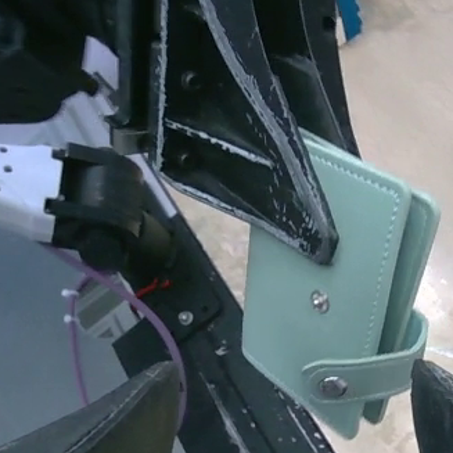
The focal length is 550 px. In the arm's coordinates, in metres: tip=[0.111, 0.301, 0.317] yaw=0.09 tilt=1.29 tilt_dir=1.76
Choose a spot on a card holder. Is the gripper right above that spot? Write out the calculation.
Card holder: at (334, 333)
Going straight down, the gripper lands at: (351, 416)
Error right in the picture: about 0.000 m
Error up in the picture: about 0.025 m
Picture right, in the arm's axes = (cos(yaw), sin(yaw)) = (cos(0.09), sin(0.09)) = (0.996, 0.090)
Picture up, in the arm's axes = (-sin(yaw), cos(yaw)) = (-0.090, 0.996)
Move = error right * picture right + error up * picture up = 0.000 * (0.996, 0.090) + 0.025 * (-0.090, 0.996) = (-0.002, 0.025) m
Target = tip + move = (0.111, 0.301) + (-0.002, 0.025) = (0.109, 0.326) m
Length of the move = sqrt((-0.002)^2 + 0.025^2) = 0.025 m
Lined up (within 0.02 m)? 0.025 >= 0.02, so no
